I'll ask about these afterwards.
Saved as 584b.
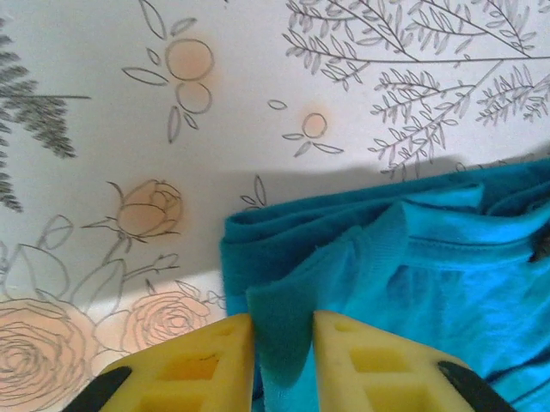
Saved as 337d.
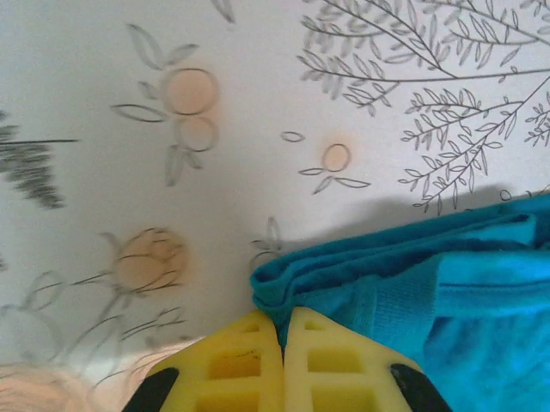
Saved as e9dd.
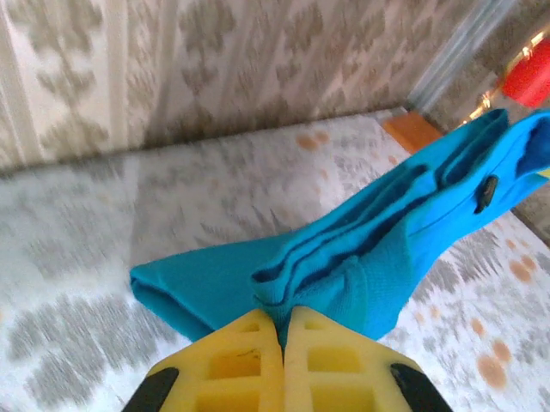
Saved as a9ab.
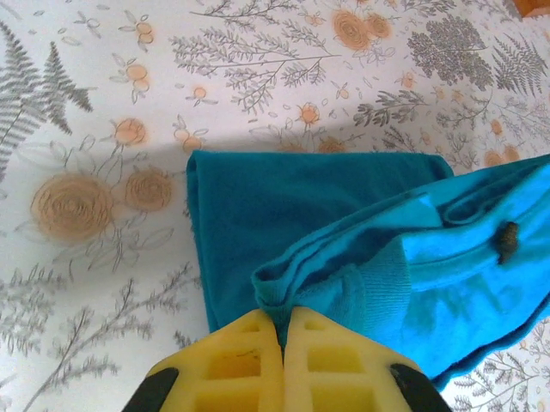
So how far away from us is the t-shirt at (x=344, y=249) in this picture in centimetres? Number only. 12.5
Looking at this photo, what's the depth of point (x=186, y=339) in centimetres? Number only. 19.4
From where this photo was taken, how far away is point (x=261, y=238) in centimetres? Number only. 20.6
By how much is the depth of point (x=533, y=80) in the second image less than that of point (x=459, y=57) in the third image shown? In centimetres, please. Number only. 57.1
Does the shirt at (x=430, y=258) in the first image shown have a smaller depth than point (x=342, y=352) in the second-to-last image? No
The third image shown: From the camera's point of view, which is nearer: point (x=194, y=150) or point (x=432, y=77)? point (x=194, y=150)
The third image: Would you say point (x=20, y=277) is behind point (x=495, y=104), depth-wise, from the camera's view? No
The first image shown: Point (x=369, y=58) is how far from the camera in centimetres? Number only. 11.1
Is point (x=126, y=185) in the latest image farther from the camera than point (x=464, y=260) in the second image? Yes
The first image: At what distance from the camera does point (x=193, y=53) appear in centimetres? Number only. 9.2
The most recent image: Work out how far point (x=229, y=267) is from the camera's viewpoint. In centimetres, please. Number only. 19.3
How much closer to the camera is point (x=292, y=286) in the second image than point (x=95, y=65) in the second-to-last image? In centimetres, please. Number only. 23.0
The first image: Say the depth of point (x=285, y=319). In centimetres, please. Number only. 9.1
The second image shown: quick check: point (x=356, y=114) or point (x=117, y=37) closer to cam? point (x=117, y=37)
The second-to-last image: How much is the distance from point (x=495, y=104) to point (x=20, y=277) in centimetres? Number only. 75.3
